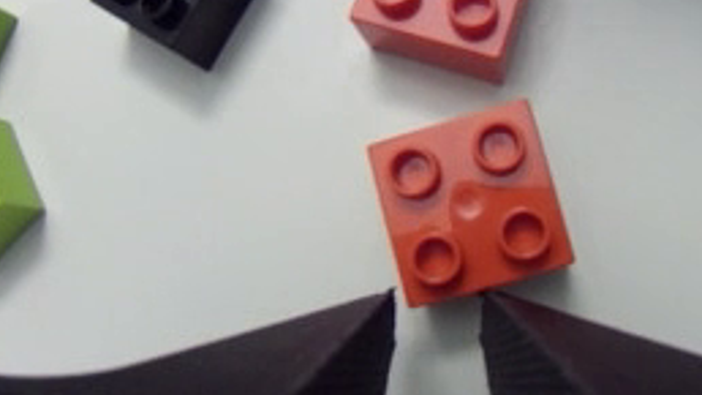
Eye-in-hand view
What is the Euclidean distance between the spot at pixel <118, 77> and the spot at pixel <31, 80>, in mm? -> 34 millimetres.
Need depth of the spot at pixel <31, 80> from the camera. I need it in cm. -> 16 centimetres.
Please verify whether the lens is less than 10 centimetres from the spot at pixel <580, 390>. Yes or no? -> Yes.
